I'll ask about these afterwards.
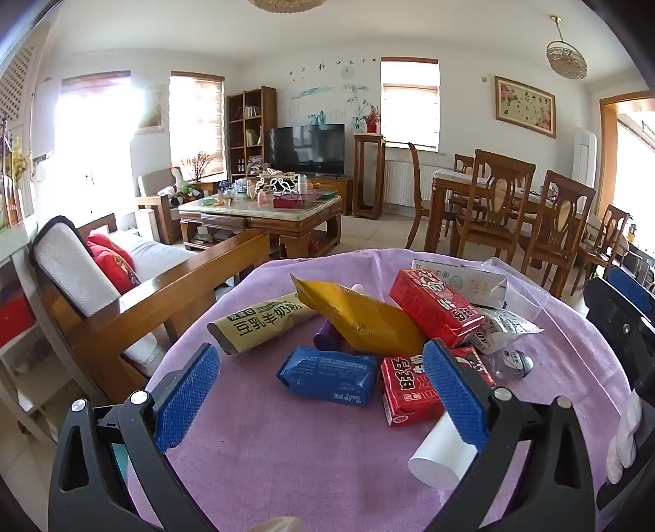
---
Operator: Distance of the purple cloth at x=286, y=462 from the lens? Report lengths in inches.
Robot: 5.7 inches
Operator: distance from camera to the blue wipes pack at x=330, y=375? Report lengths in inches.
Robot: 7.6 inches
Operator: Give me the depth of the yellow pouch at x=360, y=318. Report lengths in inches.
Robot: 8.6 inches
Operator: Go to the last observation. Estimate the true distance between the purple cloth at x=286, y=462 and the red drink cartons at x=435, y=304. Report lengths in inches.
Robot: 6.9 inches
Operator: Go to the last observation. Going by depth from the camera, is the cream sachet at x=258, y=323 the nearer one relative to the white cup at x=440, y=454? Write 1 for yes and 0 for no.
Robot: 0
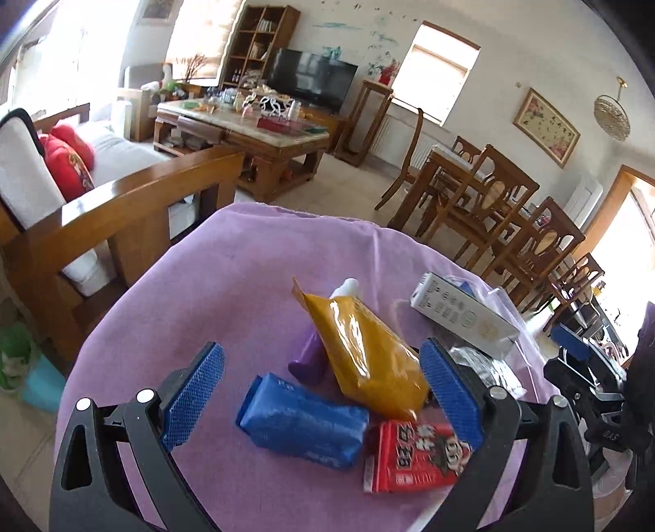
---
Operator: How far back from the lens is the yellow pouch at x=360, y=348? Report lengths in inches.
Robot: 5.4 inches
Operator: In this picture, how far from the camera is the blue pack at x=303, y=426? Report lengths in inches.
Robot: 4.5 inches
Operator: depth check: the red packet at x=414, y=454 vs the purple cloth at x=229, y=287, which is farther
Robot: The purple cloth
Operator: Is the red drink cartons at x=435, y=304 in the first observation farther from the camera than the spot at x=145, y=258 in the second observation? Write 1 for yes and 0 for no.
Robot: 0
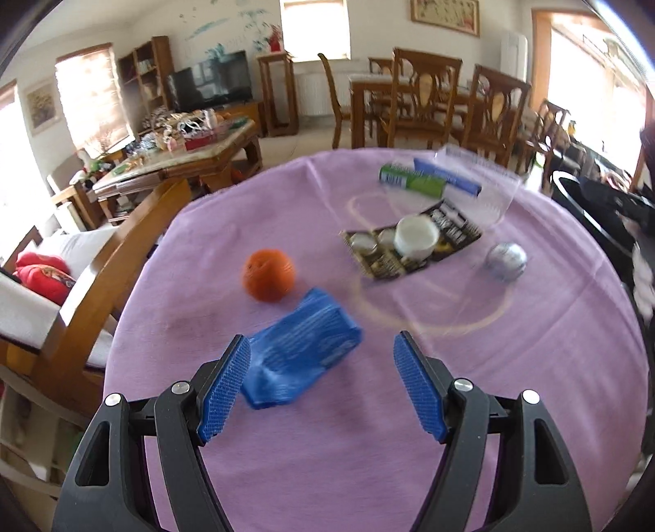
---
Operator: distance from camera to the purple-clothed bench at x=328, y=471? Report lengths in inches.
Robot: 3.9 inches
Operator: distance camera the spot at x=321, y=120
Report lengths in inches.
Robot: 117.2 inches
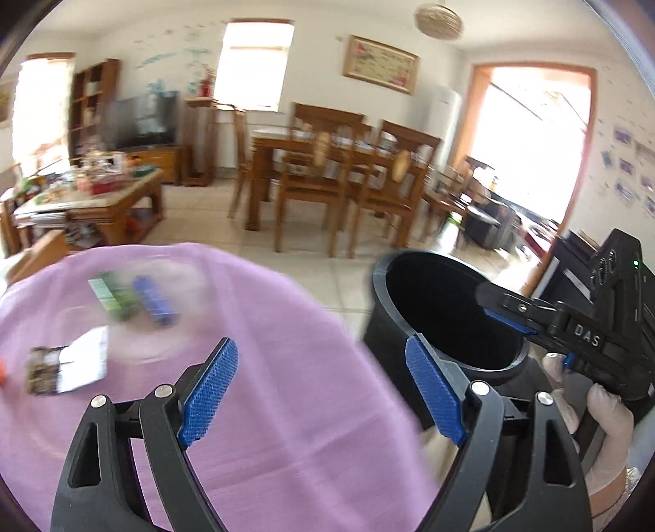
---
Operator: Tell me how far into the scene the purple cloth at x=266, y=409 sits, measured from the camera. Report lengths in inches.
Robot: 6.8 inches
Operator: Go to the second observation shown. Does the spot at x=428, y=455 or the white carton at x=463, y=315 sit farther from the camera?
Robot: The white carton at x=463, y=315
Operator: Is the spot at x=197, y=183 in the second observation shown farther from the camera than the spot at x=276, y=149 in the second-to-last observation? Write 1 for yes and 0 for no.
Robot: 0
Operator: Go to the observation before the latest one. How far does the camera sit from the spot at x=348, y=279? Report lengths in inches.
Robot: 7.5 inches
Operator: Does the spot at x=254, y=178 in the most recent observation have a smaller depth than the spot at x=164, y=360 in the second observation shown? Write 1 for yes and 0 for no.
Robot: 0
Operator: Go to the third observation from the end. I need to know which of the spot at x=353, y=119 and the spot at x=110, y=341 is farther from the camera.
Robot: The spot at x=353, y=119
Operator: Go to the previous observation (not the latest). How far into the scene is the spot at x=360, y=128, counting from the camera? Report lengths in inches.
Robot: 67.5 inches
